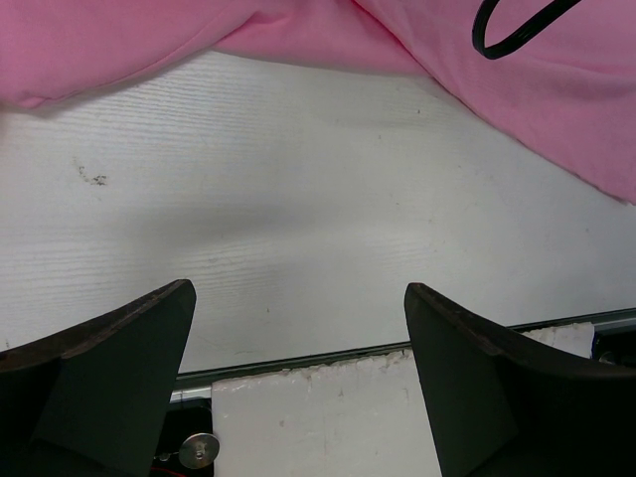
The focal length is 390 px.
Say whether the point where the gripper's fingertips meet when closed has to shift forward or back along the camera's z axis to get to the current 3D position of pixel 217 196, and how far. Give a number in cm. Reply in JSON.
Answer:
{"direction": "forward", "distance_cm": 11.4}

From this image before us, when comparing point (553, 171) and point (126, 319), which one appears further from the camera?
point (553, 171)

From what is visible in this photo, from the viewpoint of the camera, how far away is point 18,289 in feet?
0.770

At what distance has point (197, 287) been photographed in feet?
0.888

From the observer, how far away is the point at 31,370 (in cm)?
6.6

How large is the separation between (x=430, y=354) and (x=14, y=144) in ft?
0.815

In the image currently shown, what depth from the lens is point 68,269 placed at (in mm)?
242

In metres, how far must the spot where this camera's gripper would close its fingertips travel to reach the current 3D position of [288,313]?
0.153

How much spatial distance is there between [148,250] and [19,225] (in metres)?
0.073

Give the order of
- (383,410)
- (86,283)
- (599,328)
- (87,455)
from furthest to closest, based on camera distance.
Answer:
1. (599,328)
2. (383,410)
3. (86,283)
4. (87,455)

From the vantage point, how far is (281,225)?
28.2 cm

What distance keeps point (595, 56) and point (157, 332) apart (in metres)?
0.429

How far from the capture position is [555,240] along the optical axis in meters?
0.376

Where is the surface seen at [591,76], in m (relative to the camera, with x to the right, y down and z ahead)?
(0.250, -0.152, 0.345)

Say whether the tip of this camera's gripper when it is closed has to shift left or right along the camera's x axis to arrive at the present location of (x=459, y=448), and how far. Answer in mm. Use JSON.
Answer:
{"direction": "right", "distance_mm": 43}

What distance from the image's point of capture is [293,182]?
0.279 meters

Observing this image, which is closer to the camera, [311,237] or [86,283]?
[86,283]

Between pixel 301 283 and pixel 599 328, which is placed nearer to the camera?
pixel 301 283

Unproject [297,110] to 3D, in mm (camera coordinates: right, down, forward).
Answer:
(-11, -93, 270)

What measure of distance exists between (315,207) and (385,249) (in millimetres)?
70

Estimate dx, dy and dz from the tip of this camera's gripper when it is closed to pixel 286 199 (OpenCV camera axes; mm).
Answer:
(-14, -50, 130)

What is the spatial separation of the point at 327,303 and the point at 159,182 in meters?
0.152

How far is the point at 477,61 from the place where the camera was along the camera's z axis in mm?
307

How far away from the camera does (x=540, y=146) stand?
346mm

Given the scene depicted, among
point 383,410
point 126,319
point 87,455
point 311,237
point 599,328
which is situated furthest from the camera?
point 599,328

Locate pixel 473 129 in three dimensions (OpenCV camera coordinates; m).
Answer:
(0.133, -0.096, 0.321)

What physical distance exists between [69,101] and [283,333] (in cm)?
20.8
